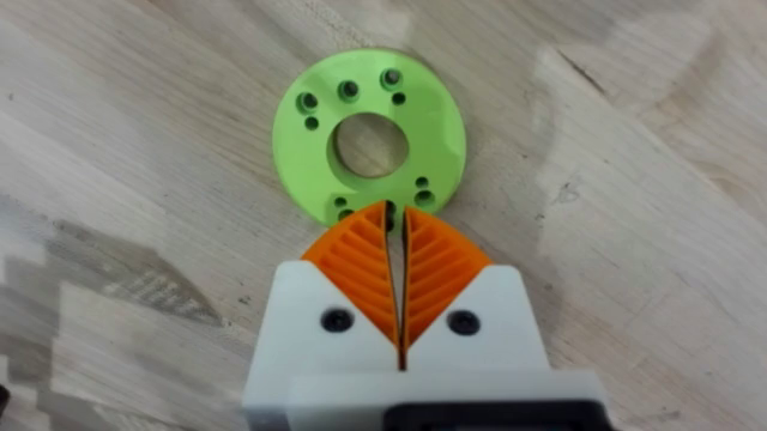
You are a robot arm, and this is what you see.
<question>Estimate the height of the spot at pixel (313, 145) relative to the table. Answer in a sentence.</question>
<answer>Measured up from the table, the spot at pixel (313, 145) is at 19 millimeters.</answer>
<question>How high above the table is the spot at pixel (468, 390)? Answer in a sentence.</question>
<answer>Relative to the table, the height of the spot at pixel (468, 390) is 148 millimeters.</answer>
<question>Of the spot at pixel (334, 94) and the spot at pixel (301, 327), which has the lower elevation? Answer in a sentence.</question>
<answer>Of the spot at pixel (334, 94) and the spot at pixel (301, 327), the spot at pixel (334, 94) is lower.</answer>
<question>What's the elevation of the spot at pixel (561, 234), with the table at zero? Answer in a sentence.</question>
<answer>Relative to the table, the height of the spot at pixel (561, 234) is 0 millimeters.</answer>
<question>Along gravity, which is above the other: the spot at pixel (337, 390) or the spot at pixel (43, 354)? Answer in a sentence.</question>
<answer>Of the spot at pixel (337, 390) and the spot at pixel (43, 354), the spot at pixel (337, 390) is higher.</answer>
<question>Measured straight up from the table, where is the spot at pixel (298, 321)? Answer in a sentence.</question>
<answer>Relative to the table, the height of the spot at pixel (298, 321) is 121 millimeters.</answer>
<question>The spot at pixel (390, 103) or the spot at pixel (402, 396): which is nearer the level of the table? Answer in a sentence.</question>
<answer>Of the spot at pixel (390, 103) and the spot at pixel (402, 396), the spot at pixel (390, 103) is lower.</answer>
